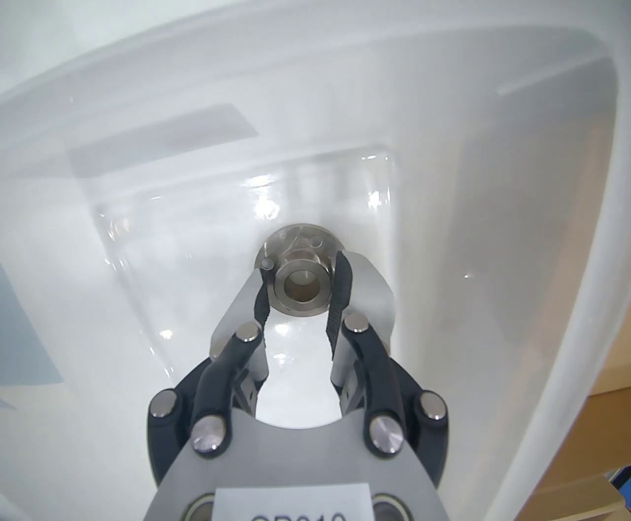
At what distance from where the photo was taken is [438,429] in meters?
0.063

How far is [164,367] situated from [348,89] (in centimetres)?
23.0

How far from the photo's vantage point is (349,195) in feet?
0.445

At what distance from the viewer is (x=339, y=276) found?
11.0 cm

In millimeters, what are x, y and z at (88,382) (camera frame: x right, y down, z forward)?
(-189, 105, 192)

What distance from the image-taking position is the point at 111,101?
0.118 m

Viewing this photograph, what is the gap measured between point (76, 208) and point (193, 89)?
0.105m

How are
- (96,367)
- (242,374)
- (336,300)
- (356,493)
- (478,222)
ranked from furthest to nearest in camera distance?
1. (96,367)
2. (478,222)
3. (336,300)
4. (242,374)
5. (356,493)

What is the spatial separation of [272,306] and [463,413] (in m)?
0.200

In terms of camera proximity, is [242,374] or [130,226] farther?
[130,226]

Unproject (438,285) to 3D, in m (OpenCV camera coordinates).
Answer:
(0.085, 0.018, 0.155)

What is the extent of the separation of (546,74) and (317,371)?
235 millimetres

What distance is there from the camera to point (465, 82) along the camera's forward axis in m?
0.113

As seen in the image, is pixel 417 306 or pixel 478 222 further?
pixel 417 306

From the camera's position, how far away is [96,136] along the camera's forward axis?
0.124m

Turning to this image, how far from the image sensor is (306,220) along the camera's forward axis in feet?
0.464

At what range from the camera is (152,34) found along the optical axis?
0.107m
